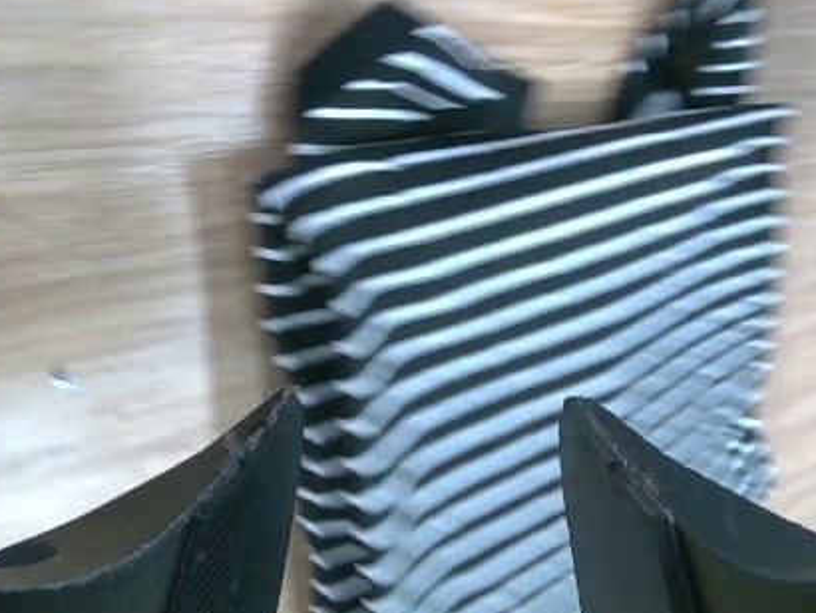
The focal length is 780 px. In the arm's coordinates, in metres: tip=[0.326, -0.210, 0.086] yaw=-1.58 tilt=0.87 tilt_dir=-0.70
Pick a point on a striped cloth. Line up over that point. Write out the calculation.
Striped cloth: at (472, 269)
Going straight down, the gripper lands at: (311, 348)
Offset right in the image: about 0.044 m
Offset up in the image: about 0.015 m
Image right, in the arm's axes = (cos(yaw), sin(yaw)) = (cos(-1.58), sin(-1.58)) = (-0.009, -1.000)
Image up, in the arm's axes = (-sin(yaw), cos(yaw)) = (1.000, -0.009)
Move = offset right * image right + offset up * image up = 0.044 * (-0.009, -1.000) + 0.015 * (1.000, -0.009) = (0.015, -0.044) m
Goal = tip + move = (0.326, -0.210) + (0.015, -0.044) = (0.341, -0.254) m
Length of the move = sqrt(0.015^2 + (-0.044)^2) = 0.046 m
Lined up before the move (within 0.02 m)? 0.046 >= 0.02, so no
